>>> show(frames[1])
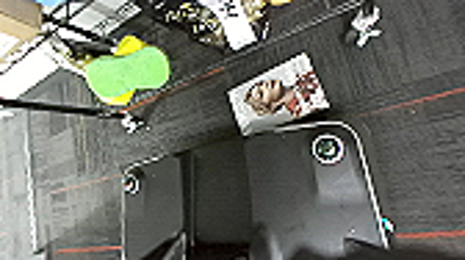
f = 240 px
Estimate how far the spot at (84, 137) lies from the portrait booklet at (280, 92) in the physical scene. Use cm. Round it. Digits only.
107
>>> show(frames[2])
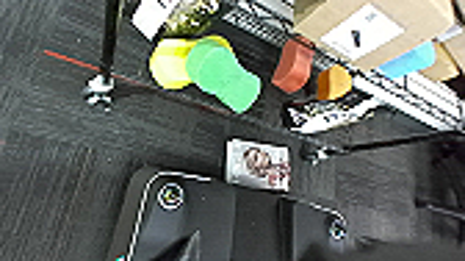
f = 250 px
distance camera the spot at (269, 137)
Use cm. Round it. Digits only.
107
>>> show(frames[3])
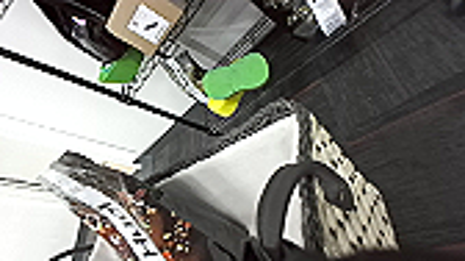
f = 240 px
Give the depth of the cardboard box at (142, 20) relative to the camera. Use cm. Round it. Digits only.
61
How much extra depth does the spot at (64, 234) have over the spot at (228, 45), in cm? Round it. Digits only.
135
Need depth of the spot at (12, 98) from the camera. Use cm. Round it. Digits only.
132
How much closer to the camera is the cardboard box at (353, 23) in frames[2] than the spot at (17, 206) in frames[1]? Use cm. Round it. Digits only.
124
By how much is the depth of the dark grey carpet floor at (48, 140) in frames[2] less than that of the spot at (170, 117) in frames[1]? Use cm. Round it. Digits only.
31
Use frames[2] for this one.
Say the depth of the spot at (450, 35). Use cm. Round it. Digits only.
47
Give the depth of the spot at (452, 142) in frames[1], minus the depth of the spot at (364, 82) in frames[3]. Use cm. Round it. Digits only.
-21
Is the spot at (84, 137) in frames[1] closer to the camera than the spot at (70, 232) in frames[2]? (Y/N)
N
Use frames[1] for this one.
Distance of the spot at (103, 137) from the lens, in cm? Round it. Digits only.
120
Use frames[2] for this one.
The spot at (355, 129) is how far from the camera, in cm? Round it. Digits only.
134
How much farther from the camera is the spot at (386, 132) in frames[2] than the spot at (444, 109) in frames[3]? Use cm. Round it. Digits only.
87
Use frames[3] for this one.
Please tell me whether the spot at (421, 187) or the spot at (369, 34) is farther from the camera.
spot at (369, 34)
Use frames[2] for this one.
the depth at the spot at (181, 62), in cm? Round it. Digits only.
61
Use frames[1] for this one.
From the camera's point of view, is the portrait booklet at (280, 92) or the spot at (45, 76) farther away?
spot at (45, 76)
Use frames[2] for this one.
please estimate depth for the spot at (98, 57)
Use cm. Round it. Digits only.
79
